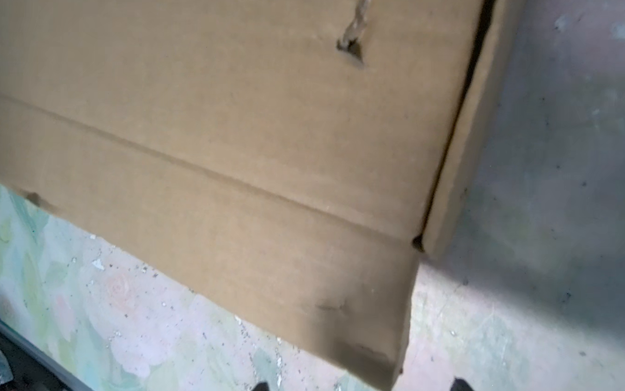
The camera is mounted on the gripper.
Subtracting the depth of the box seen at x=217, y=97 from that of pixel x=16, y=88 gives 66 millimeters.
Measured point to point, pixel x=436, y=315 and the box seen at x=217, y=97 are 123 millimeters apart.
The 3D distance between pixel x=150, y=113 and pixel x=559, y=366 comes to 185 millimeters.
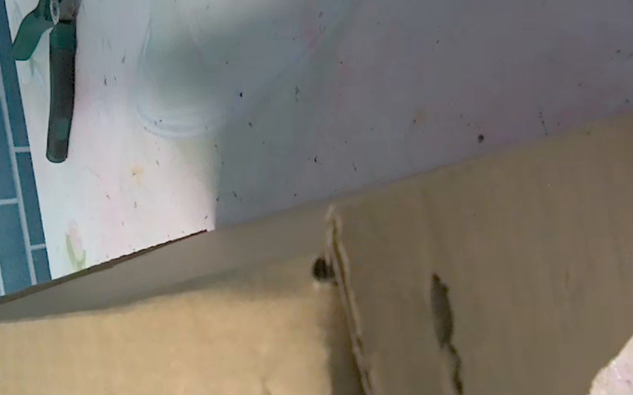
Subtracting the depth of pixel x=248, y=366 from that of pixel x=220, y=167 gives 290 millimeters.
Measured point to point, pixel x=220, y=167 and the box seen at x=215, y=380 are 292 millimeters apart.
The 3D distance between pixel x=90, y=218 and pixel x=218, y=214 comes to 247 millimeters.
